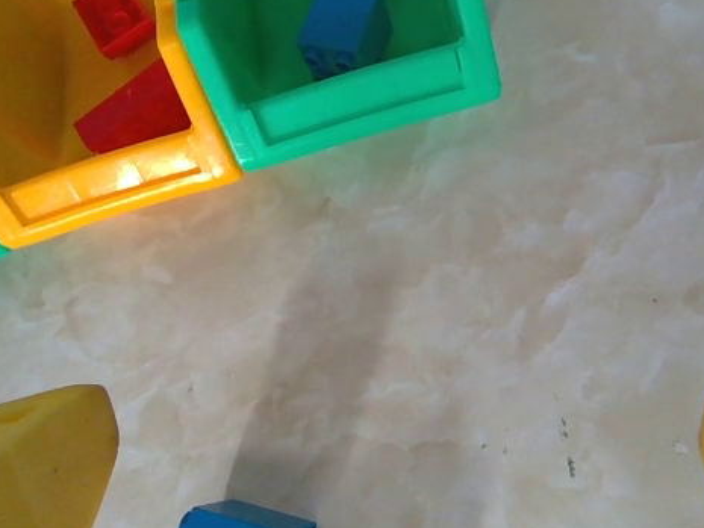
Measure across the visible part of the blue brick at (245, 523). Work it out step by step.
True size ≈ 5.1 cm
Opposite edges: (180, 523), (315, 523)
Size in the image = 315 - 180 = 135 px
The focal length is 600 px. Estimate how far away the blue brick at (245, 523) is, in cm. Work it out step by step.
Distance = focal length × true size / size in the image = 600 × 5.1 / 135 = 22.7 cm
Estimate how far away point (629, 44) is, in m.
0.288
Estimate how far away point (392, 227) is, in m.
0.276
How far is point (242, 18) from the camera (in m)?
0.303
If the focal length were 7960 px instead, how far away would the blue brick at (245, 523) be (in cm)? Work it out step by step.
Distance = focal length × true size / size in the image = 7960 × 5.1 / 135 = 300.7 cm
